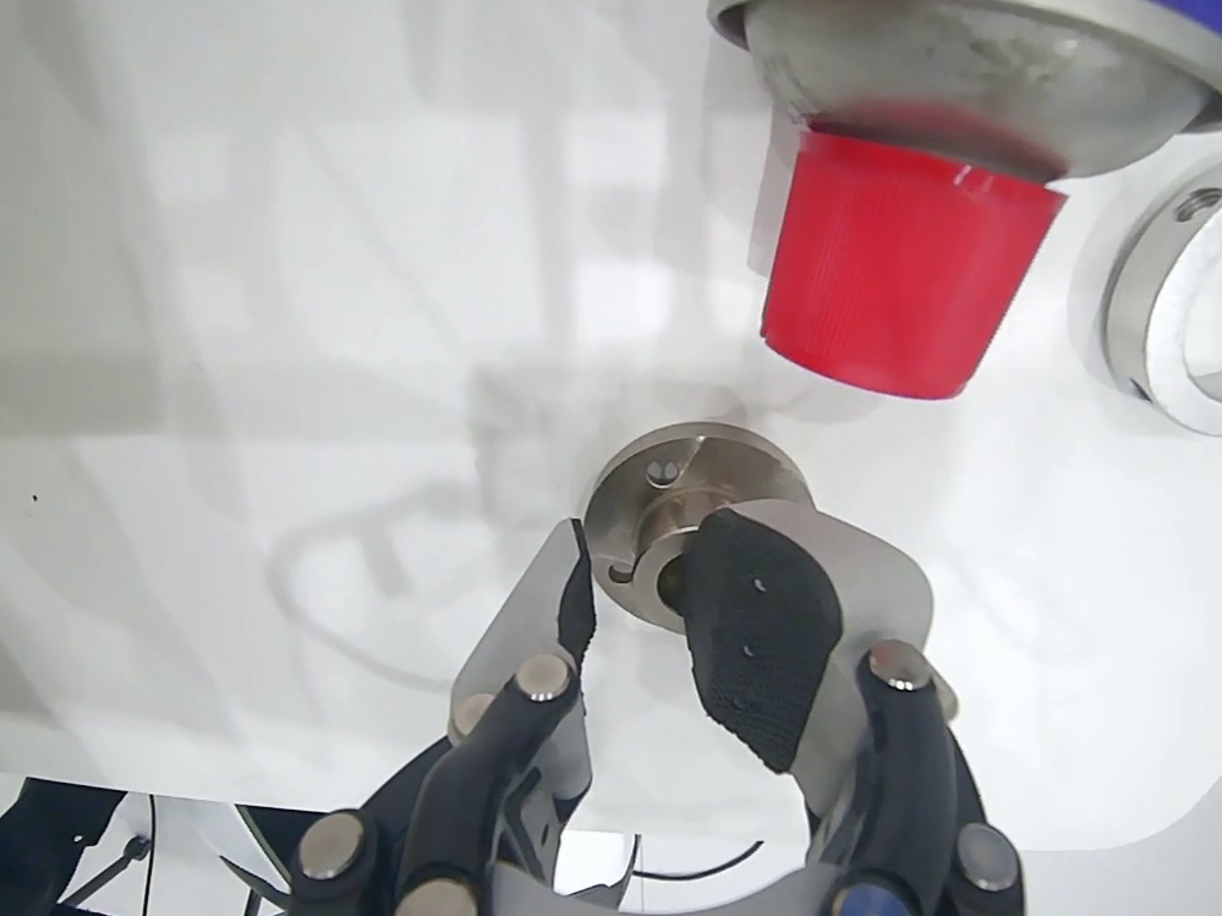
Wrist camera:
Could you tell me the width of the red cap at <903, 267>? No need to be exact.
0.03 metres.
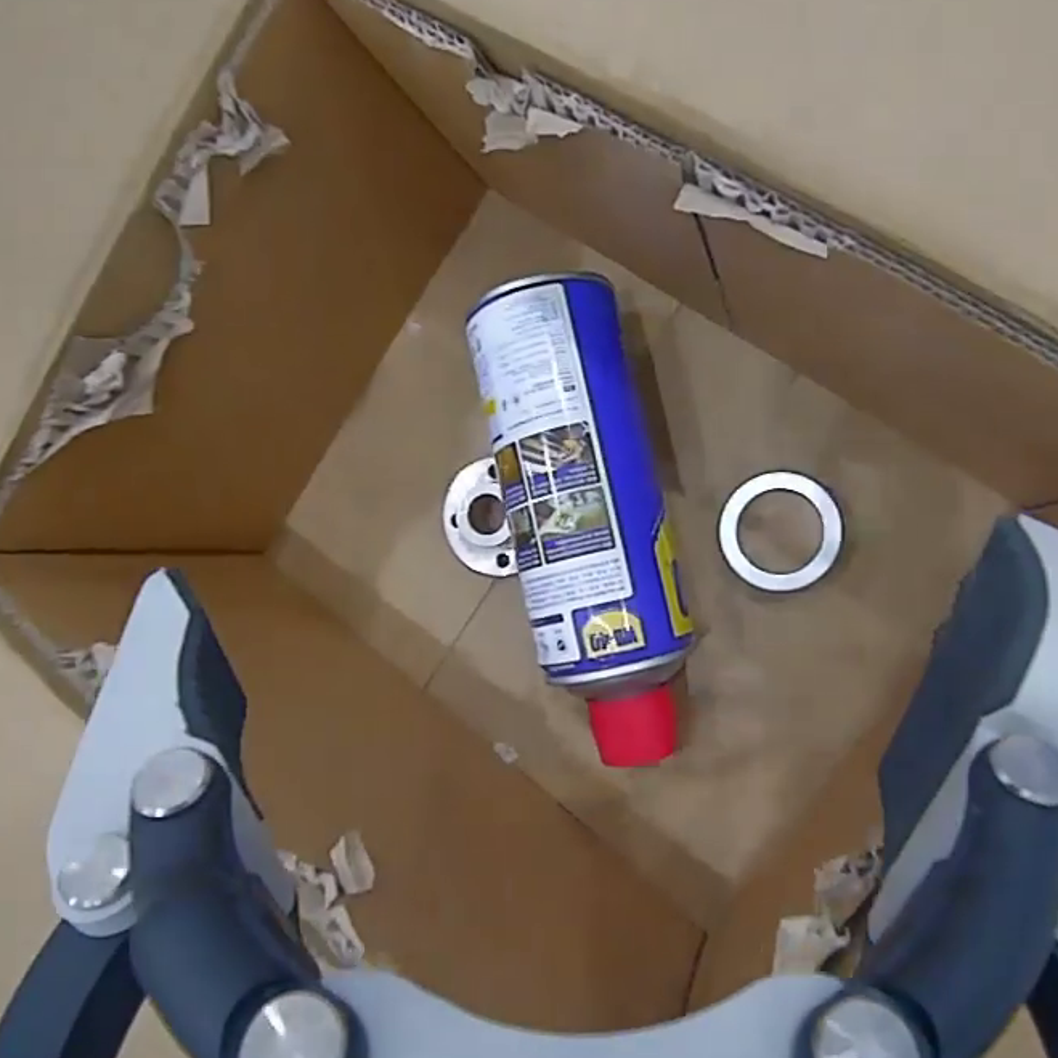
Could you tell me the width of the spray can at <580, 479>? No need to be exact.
0.06 metres.
